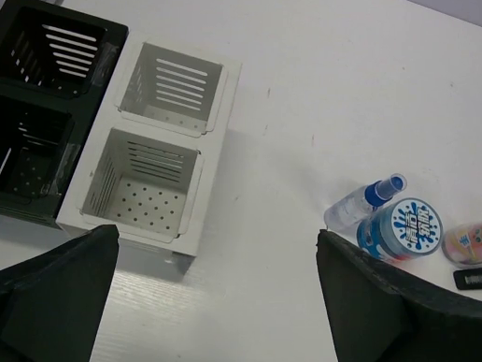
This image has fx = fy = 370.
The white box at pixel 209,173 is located 0.156m from the end effector's fingertips.
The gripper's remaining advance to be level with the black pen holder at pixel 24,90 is 0.170m.
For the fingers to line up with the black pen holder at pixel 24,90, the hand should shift 0.162m to the left.
